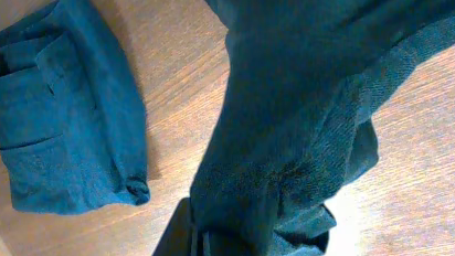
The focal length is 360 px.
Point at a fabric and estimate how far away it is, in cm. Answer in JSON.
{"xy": [48, 71], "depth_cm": 40.0}
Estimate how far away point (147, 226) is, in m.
0.483
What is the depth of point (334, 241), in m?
0.364
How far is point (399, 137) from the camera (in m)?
0.310
